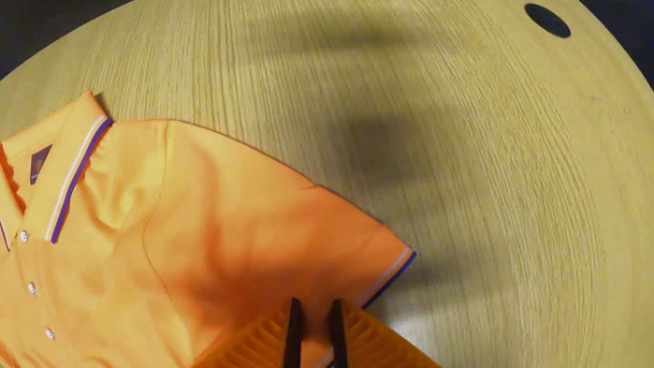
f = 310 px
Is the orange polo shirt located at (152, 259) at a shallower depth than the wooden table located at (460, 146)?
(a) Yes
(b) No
(a)
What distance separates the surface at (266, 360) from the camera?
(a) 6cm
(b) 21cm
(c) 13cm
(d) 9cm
(d)
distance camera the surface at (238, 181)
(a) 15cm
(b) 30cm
(a)
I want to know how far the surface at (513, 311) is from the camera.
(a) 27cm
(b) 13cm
(b)
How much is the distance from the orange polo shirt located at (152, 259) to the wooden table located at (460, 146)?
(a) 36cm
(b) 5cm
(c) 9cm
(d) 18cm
(d)
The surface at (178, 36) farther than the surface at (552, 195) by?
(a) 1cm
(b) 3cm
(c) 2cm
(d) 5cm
(b)
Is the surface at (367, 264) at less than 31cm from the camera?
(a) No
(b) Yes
(b)
